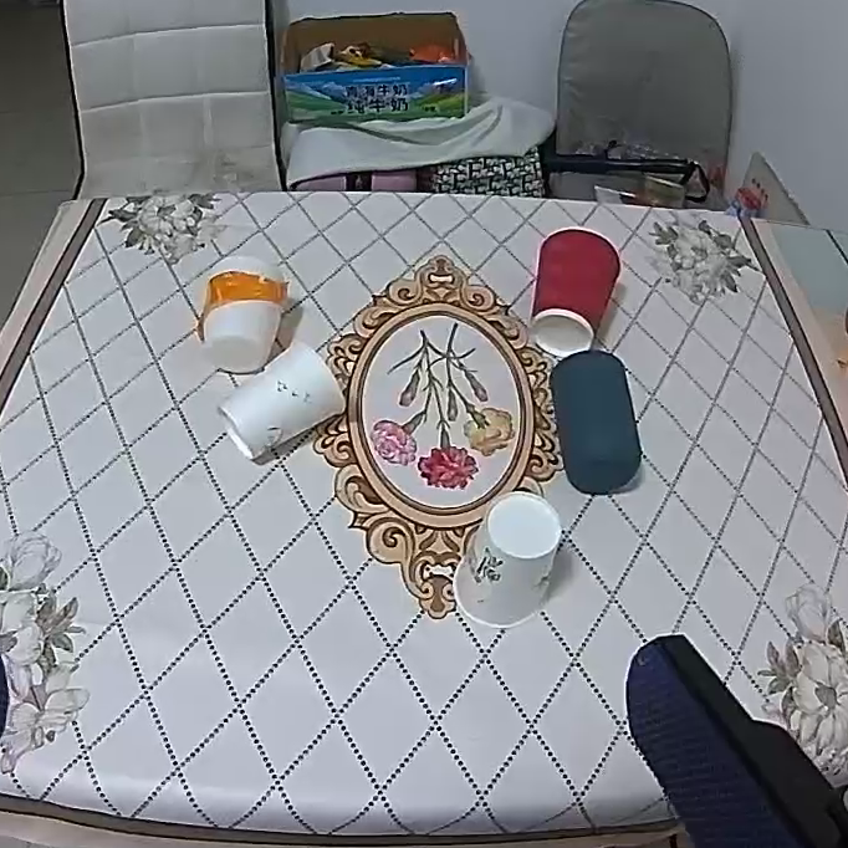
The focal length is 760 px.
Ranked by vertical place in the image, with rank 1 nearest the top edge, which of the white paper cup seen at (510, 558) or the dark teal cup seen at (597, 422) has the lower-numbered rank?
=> the dark teal cup
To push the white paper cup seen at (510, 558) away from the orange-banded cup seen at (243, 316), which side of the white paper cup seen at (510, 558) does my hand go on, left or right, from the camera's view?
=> left
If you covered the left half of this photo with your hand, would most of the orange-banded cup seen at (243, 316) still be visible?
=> no
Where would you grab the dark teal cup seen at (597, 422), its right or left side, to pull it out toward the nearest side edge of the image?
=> right
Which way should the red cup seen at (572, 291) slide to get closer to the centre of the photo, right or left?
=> left
